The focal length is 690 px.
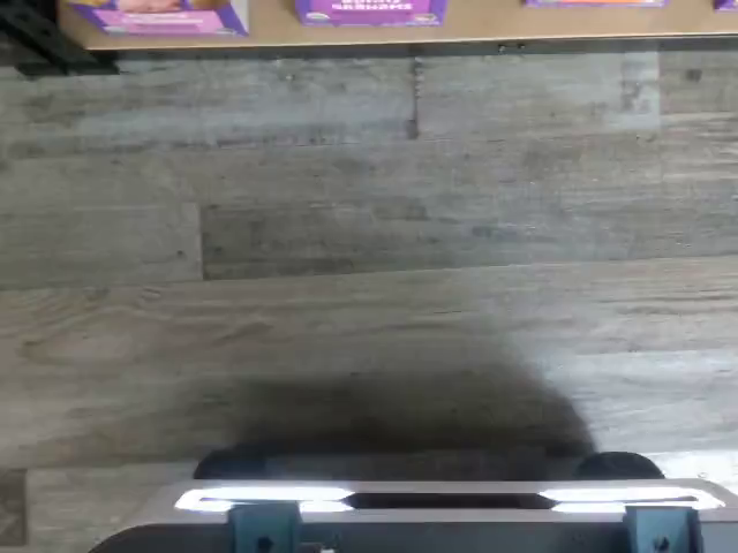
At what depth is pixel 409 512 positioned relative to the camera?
450mm

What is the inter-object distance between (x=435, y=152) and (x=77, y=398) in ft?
1.546

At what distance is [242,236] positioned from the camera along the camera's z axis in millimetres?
758

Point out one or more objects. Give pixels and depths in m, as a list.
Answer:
- tan board (484, 35): 0.690 m

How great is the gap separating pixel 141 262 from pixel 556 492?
0.497m

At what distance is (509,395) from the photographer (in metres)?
0.759

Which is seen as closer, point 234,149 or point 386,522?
point 386,522

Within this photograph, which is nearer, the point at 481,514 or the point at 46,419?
the point at 481,514

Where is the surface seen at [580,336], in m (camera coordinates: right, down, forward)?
(0.220, 0.052, 0.758)

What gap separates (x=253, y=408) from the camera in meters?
0.760

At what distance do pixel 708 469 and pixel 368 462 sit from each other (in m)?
0.369

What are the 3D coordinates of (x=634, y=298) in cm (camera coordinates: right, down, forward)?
(27.8, 1.1, 75.8)

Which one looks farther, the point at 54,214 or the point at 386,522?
the point at 54,214

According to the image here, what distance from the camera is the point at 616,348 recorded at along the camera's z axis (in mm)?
758

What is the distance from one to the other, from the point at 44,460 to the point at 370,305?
39.2 centimetres

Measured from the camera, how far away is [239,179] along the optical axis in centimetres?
75.8

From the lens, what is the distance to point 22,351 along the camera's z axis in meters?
0.759

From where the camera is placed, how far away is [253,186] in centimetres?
75.8
